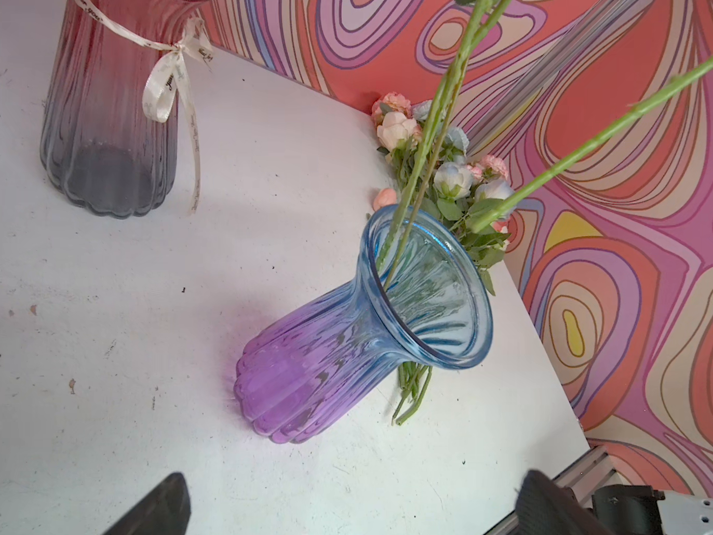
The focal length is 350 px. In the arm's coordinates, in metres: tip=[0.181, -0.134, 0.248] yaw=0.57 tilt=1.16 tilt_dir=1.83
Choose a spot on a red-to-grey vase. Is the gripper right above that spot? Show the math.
Red-to-grey vase: pixel (106, 124)
Spot straight below the gripper: (160, 531)
Gap right in the image ≈ -0.124 m
Gap up in the image ≈ 0.234 m
Image right, in the arm's axes = (cos(yaw), sin(yaw)) = (cos(0.57), sin(0.57)) = (0.842, 0.540)
Image up, in the arm's axes = (-sin(yaw), cos(yaw)) = (-0.540, 0.842)
Move = gap right * image right + gap up * image up = -0.124 * (0.842, 0.540) + 0.234 * (-0.540, 0.842) = (-0.231, 0.130) m
Target = tip + move = (0.181, -0.134) + (-0.231, 0.130) = (-0.050, -0.004) m
Distance to move = sqrt((-0.231)^2 + 0.130^2) = 0.265 m
Lined up (within 0.02 m)? 0.265 >= 0.02, so no
